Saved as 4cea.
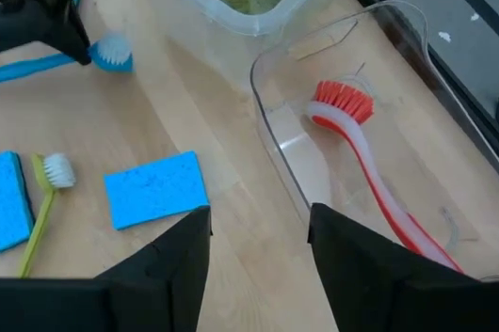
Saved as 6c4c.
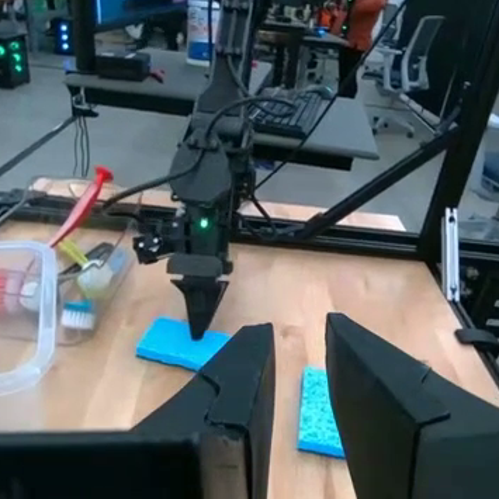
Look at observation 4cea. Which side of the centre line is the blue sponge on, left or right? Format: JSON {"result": "left"}
